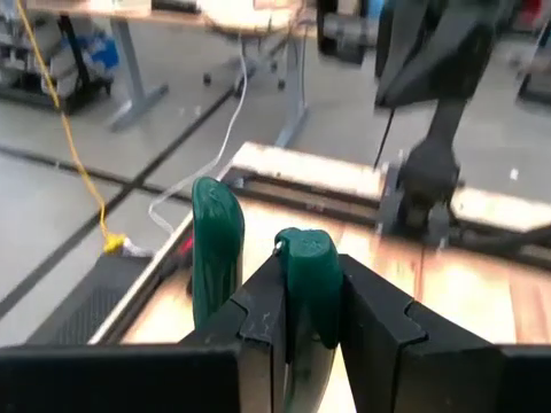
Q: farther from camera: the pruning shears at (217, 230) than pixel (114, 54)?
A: No
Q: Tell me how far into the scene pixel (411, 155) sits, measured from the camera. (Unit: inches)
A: 23.1 in
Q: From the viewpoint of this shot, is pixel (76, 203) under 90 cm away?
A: No
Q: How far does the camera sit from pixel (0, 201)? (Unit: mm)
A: 2029 mm
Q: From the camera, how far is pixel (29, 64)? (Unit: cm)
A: 254.9 cm
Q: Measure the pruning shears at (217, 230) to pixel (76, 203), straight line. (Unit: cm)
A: 219.6 cm
